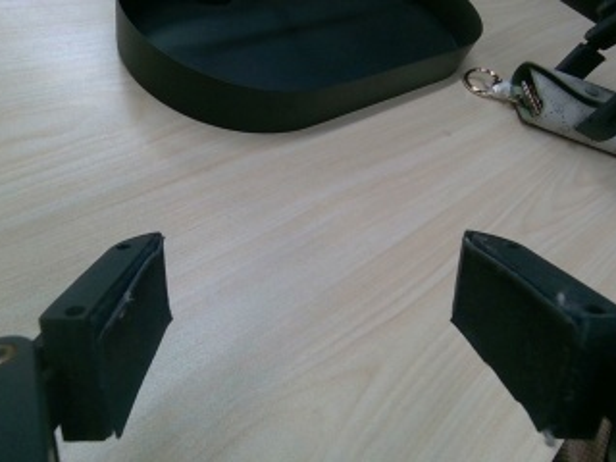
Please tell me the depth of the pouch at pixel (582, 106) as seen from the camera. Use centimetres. 32.4
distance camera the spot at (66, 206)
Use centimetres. 16.8
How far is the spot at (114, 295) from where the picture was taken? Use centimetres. 7.0
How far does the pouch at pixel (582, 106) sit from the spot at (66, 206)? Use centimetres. 35.1
